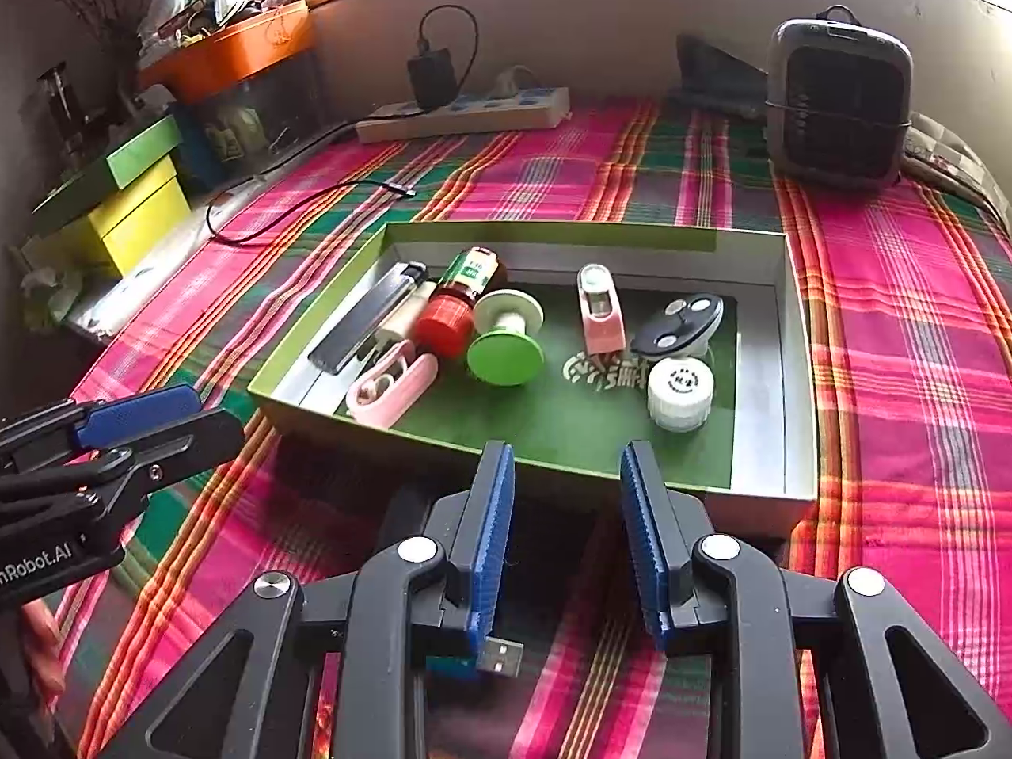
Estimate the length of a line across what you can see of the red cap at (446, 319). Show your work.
Physical size ≈ 2.9 cm
Opposite edges: (432, 352), (456, 297)
Apparent size = √((456 - 432)² + (352 - 297)²) = 60 px
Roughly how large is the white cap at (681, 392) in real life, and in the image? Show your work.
Physical size ≈ 3.0 cm
Opposite edges: (681, 358), (681, 431)
Apparent size = 431 - 358 = 73 px
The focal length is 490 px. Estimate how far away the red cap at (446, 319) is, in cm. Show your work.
Distance from the camera = focal length · physical size / apparent size = 490 · 2.9 / 60 = 23.7 cm
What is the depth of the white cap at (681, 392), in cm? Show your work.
Distance from the camera = focal length · physical size / apparent size = 490 · 3.0 / 73 = 20.1 cm
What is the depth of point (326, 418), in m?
0.181
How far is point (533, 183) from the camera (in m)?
0.383
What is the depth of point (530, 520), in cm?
18.0
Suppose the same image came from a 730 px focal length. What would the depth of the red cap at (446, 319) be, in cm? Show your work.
Distance from the camera = focal length · physical size / apparent size = 730 · 2.9 / 60 = 35.3 cm
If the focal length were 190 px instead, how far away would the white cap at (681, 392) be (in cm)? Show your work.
Distance from the camera = focal length · physical size / apparent size = 190 · 3.0 / 73 = 7.8 cm
